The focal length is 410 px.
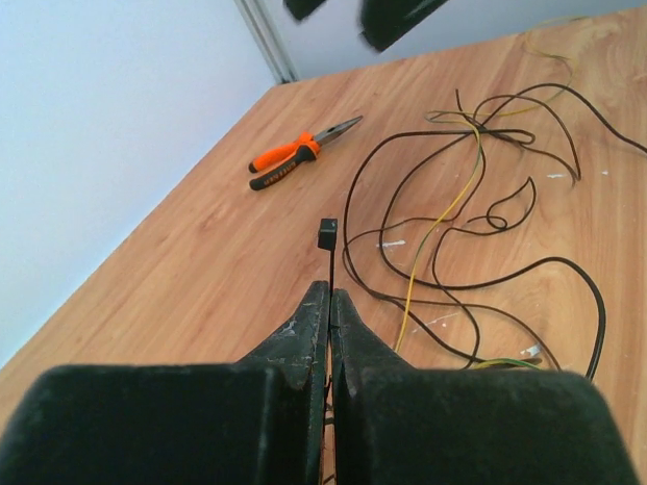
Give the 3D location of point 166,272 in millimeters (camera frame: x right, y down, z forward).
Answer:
(-181, 34, 469)

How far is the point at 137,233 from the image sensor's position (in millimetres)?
574

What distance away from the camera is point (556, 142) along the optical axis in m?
0.347

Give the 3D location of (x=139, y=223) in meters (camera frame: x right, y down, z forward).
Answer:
(-0.271, -0.028, 0.600)

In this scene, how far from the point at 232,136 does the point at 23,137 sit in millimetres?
288

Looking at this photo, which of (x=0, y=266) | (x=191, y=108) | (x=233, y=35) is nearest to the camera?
(x=0, y=266)

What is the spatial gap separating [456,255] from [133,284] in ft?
1.206

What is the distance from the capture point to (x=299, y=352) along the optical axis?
8.6 centimetres

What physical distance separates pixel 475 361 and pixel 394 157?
9.96 inches

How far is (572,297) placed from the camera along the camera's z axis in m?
0.245

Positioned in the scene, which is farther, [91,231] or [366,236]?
[91,231]

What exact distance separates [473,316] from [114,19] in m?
0.618

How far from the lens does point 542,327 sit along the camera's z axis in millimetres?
240

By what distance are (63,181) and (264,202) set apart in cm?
27.6

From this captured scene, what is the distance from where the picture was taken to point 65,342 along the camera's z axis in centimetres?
45.2

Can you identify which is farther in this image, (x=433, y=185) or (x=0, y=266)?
(x=0, y=266)

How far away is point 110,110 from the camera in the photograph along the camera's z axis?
573 mm

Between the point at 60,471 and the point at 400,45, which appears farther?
the point at 400,45

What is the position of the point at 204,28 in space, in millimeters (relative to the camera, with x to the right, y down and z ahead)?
(-201, -362, 686)

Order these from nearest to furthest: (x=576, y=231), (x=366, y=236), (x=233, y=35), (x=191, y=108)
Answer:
1. (x=576, y=231)
2. (x=366, y=236)
3. (x=191, y=108)
4. (x=233, y=35)

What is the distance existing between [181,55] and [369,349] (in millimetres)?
694

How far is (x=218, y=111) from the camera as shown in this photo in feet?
2.337

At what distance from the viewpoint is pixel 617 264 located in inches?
9.71
